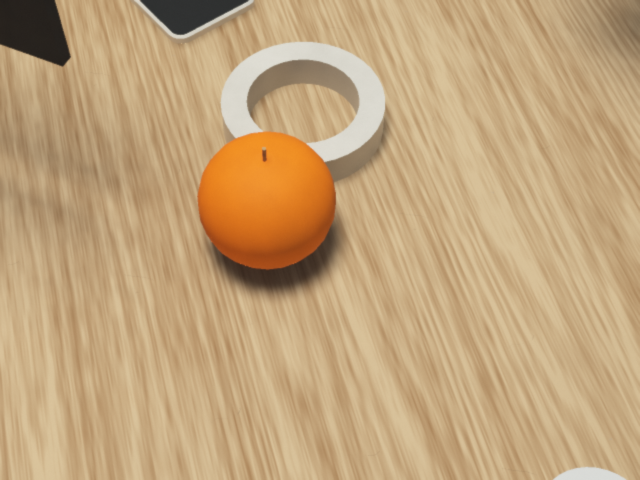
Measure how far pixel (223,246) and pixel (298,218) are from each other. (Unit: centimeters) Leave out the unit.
5.0
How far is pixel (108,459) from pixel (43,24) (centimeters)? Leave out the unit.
23.5
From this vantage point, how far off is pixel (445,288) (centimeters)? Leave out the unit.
59.6
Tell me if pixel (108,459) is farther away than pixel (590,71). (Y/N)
N
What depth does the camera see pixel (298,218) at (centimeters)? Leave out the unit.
55.0
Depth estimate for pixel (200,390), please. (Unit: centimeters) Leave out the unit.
55.6
